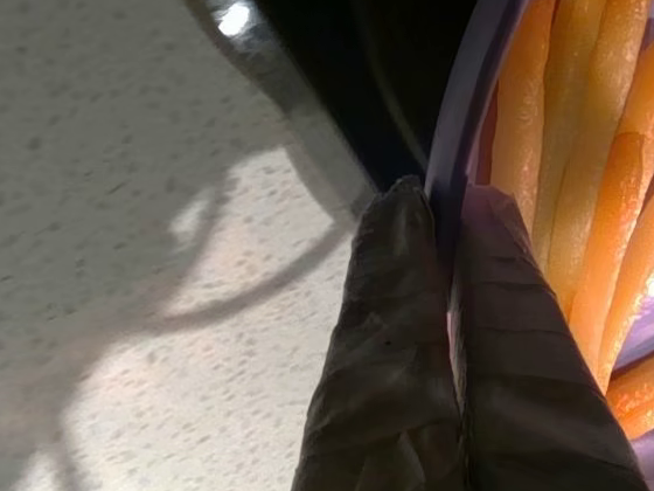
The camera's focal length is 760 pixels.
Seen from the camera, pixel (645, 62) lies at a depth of 6.0 inches.
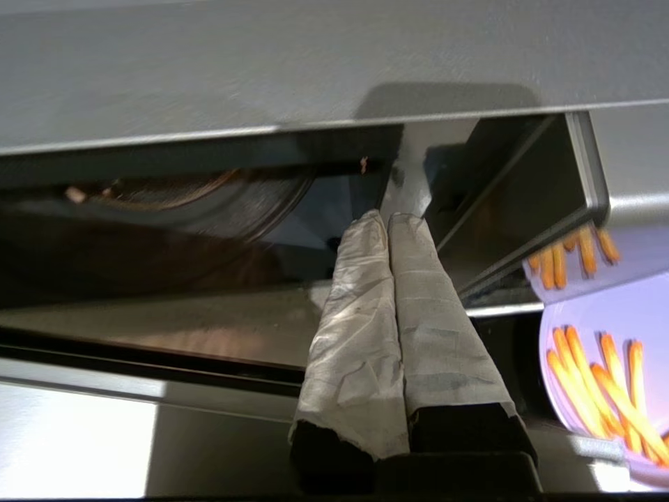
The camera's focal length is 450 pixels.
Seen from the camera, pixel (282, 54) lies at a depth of 4.8 inches.
